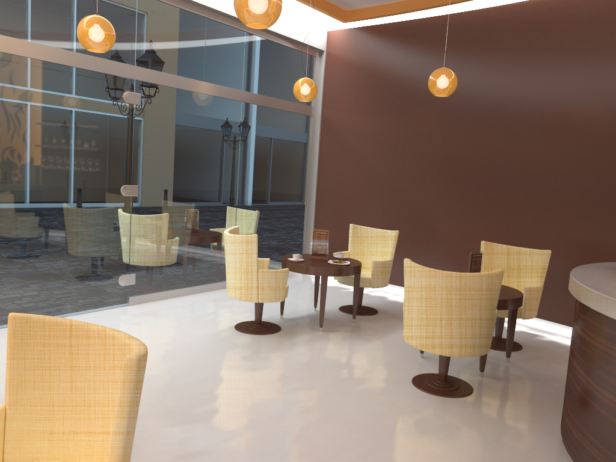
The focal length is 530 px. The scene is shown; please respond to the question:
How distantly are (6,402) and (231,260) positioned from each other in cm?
321

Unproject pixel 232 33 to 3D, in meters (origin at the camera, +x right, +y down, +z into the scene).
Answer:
(-0.96, -2.51, 6.79)

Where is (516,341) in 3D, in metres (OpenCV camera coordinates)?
(2.19, 1.17, 5.60)

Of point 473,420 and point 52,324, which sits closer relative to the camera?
point 52,324

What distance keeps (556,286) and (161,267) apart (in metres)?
4.59

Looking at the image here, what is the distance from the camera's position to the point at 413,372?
4.51 meters

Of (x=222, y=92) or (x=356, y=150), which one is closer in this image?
(x=222, y=92)

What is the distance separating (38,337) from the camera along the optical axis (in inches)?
80.3

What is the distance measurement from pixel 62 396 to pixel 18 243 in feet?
11.4

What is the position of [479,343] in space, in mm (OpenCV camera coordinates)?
(1264, 830, 3926)

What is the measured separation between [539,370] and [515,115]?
3.14m

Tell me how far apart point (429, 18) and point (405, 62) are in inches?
25.2

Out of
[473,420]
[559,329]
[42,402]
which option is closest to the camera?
[42,402]

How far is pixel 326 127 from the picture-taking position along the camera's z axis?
829 cm

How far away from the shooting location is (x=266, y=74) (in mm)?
7358

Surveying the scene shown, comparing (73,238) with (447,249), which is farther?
(447,249)

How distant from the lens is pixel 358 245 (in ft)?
22.1

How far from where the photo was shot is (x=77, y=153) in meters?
5.34

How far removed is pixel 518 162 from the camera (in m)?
6.40

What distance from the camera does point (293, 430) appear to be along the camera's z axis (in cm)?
337

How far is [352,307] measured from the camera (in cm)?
595

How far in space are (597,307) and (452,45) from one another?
5059mm

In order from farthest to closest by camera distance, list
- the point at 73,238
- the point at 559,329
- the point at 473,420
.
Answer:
the point at 559,329 > the point at 73,238 > the point at 473,420
